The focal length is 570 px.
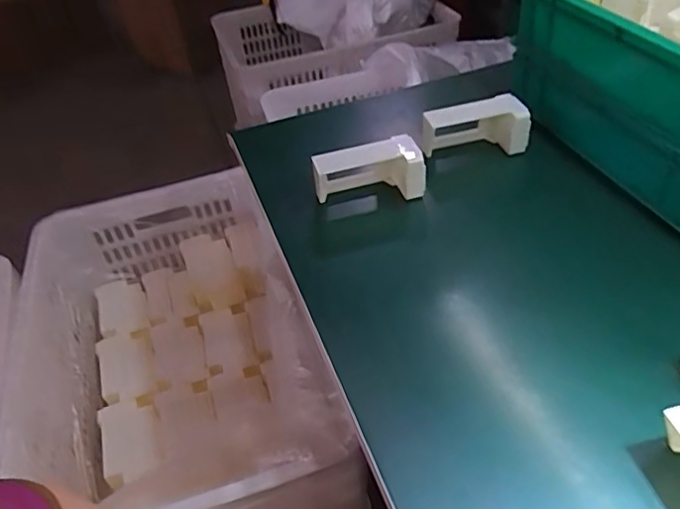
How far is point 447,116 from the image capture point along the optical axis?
0.601 metres

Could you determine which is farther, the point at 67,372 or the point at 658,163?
the point at 67,372

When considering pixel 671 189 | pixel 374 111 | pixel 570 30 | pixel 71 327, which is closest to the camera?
pixel 671 189

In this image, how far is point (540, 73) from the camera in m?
0.662

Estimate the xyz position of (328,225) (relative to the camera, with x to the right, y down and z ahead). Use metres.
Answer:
(-0.012, -0.031, 0.598)

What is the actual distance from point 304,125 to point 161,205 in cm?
30.2

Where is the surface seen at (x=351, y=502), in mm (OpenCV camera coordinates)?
(12, 271, 623)

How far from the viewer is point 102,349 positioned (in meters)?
0.851

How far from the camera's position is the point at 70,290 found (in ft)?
2.924

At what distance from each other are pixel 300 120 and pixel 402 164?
20.0 cm

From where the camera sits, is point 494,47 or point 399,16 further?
point 399,16

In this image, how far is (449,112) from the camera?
604 mm

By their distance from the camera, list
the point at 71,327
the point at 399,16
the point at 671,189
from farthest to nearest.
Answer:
the point at 399,16 → the point at 71,327 → the point at 671,189

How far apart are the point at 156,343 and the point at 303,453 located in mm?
408

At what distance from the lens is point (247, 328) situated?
88.9cm

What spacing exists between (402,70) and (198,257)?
1.619 ft

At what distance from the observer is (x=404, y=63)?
1.016m

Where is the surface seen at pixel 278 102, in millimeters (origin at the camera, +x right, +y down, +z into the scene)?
(-117, -288, 1079)

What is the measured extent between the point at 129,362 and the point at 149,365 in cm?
3.2

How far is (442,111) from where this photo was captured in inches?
24.12

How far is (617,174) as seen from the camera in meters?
0.579

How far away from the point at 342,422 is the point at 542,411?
0.722ft

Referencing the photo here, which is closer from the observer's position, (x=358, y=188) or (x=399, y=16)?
(x=358, y=188)
